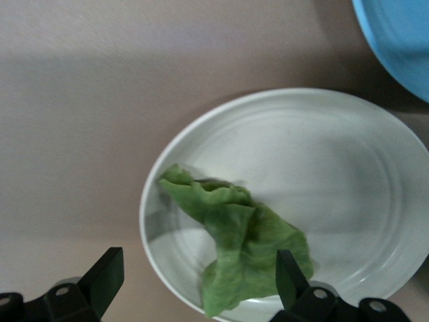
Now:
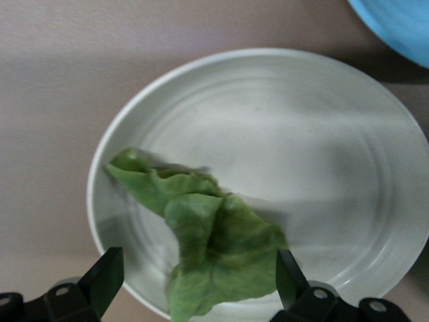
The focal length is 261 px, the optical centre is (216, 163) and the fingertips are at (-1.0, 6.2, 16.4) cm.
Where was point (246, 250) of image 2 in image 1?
[274, 253]
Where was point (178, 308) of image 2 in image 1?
[213, 302]
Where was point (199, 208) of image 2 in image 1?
[235, 216]
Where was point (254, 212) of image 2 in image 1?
[282, 219]
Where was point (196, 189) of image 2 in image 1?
[232, 200]
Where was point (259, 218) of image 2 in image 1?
[286, 225]
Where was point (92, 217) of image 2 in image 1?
[143, 223]
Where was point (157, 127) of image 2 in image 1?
[201, 146]
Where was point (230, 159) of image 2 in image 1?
[262, 174]
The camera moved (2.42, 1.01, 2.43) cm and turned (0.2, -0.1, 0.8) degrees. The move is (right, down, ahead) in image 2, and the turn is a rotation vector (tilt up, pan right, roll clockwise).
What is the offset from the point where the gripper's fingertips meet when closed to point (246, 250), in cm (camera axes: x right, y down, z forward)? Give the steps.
Match in image 1: (274, 253)
Lens distortion: small
Corrected for the turn = (274, 253) rotated by (-0.2, 0.1, -0.8) degrees = (276, 253)
Shift in x = 276 − 246 = 30 px
Pixels from centre = 276 − 216 = 60 px
Depth = (focal length × move right − pixels from centre × move ahead) ÷ shift = (261 × 2.42 − 60 × 2.43) ÷ 30 = (631.62 − 145.8) ÷ 30 = 485.82 ÷ 30 = 16.2 cm
Right of the camera = (x − centre x) × depth ÷ focal length = (246 − 216) × 16.2 ÷ 261 = 1.9 cm
Down from the camera = (y − centre y) × depth ÷ focal length = (250 − 163) × 16.2 ÷ 261 = 5.4 cm
From the fingertips = (right, down, depth) − fingertips = (1.9, 5.4, 16.2) − (-1.0, 6.2, 16.4) = (2.9, -0.8, -0.2) cm
Between the fingers? maybe
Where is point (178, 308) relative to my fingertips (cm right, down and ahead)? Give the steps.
Match in image 1: (213, 302)
Lens distortion: small
Corrected for the turn = (213, 302) rotated by (-0.2, 0.1, -0.8) degrees = (215, 303)
Shift in x = 215 − 178 = 37 px
Pixels from centre = 215 − 216 = -1 px
Depth = (focal length × move right − pixels from centre × move ahead) ÷ shift = (261 × 2.42 − (-1) × 2.43) ÷ 37 = (631.62 − (-2.43)) ÷ 37 = 634.05 ÷ 37 = 17.1 cm
Right of the camera = (x − centre x) × depth ÷ focal length = (178 − 216) × 17.1 ÷ 261 = -2.5 cm
Down from the camera = (y − centre y) × depth ÷ focal length = (308 − 163) × 17.1 ÷ 261 = 9.5 cm
From the fingertips = (right, down, depth) − fingertips = (-2.5, 9.5, 17.1) − (-1.0, 6.2, 16.4) = (-1.5, 3.3, 0.7) cm
Between the fingers? no
